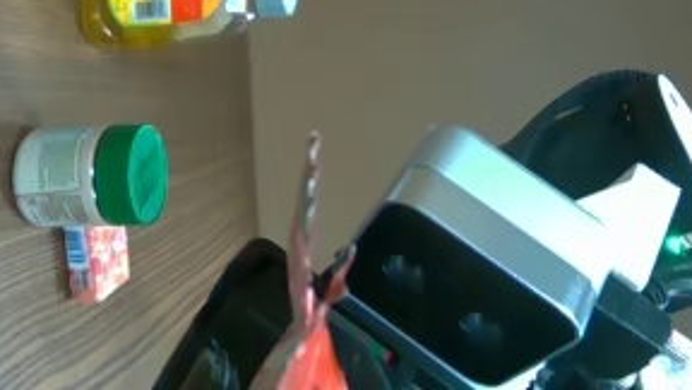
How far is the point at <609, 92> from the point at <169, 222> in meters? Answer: 0.563
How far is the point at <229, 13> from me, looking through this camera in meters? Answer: 0.550
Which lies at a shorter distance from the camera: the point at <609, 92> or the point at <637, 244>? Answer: point at <637, 244>
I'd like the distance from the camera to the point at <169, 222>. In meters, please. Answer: 0.740
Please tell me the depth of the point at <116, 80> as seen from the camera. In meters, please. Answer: 0.627
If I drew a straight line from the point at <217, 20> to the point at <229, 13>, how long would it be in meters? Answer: 0.012
